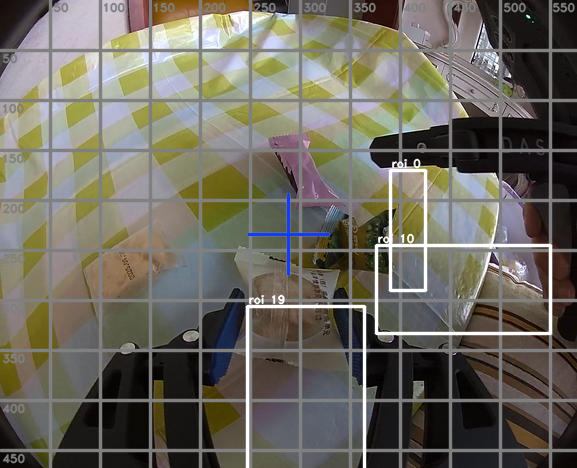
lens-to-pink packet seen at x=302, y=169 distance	16.6cm.
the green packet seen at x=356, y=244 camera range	13.1cm.
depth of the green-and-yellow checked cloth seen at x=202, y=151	21.0cm.
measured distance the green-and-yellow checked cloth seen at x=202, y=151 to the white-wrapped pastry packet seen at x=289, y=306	18.8cm.
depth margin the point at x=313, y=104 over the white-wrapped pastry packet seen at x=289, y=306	18.0cm.
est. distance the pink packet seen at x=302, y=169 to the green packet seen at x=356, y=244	7.4cm.
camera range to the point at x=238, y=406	9.7cm.
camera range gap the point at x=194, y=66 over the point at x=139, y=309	17.5cm.
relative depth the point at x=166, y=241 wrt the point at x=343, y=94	-17.2cm.
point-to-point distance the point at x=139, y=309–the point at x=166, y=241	5.2cm.
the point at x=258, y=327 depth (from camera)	10.3cm.
